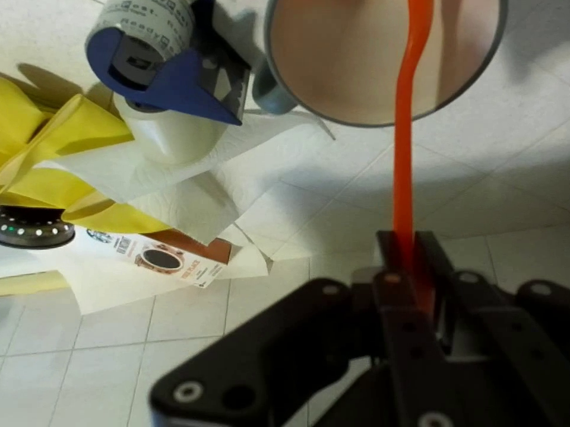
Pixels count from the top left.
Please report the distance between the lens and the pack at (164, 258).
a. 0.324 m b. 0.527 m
b. 0.527 m
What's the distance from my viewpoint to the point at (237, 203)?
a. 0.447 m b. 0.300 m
a. 0.447 m
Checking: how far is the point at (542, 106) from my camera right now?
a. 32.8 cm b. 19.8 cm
a. 32.8 cm
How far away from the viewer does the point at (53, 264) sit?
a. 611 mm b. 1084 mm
a. 611 mm
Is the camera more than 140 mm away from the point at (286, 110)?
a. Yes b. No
a. Yes
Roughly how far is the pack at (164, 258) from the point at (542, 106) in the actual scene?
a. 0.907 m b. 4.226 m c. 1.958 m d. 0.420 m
d. 0.420 m
